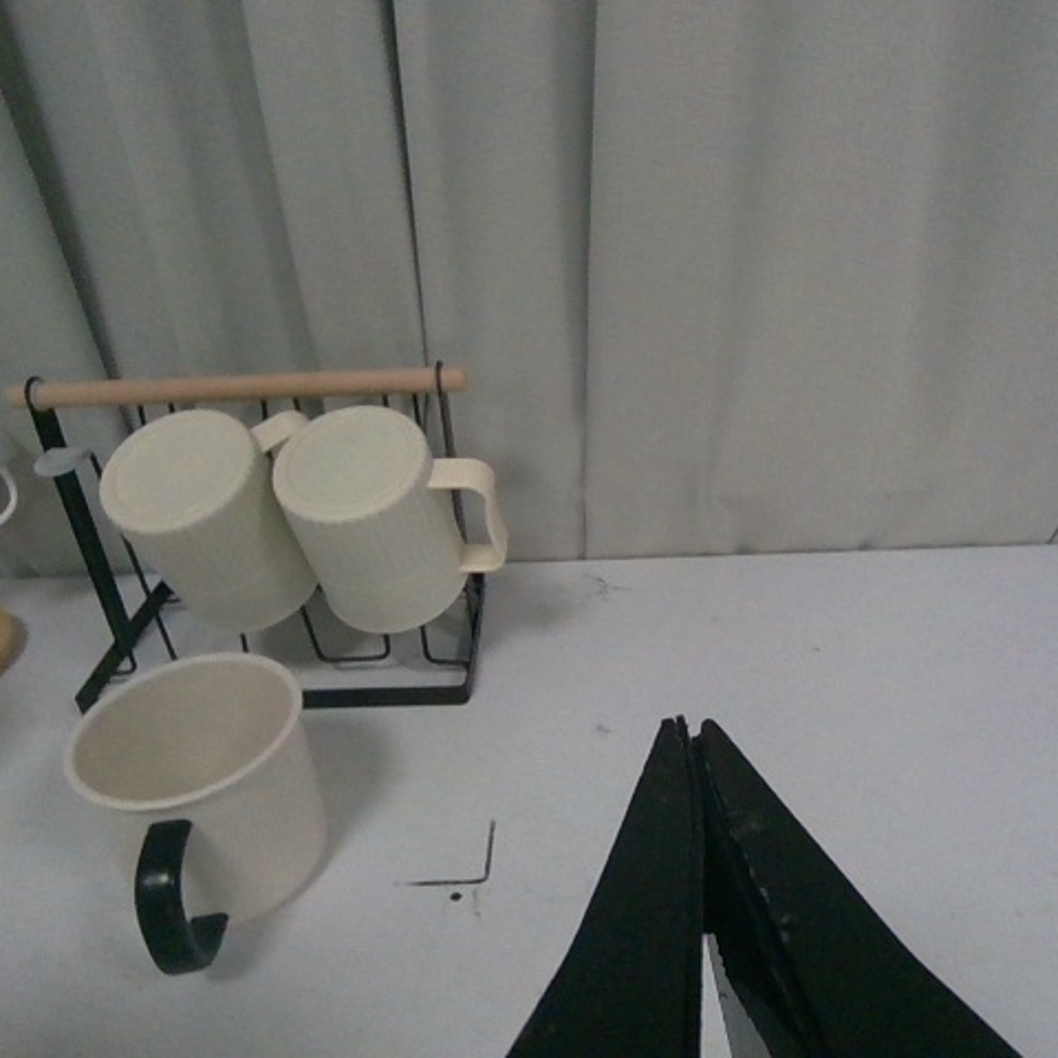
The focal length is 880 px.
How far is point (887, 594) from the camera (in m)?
0.579
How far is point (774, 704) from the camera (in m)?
0.492
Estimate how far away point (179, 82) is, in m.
0.430
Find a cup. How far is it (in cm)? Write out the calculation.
Pixel: (192, 761)
Edge pixels: (155, 672), (267, 911)
Size in the image = sqrt((267 - 155)**2 + (911 - 672)**2) = 264 px
True size ~ 11.6 cm
Depth = focal length * true size / size in the image = 880 * 11.6 / 264 = 38.7 cm
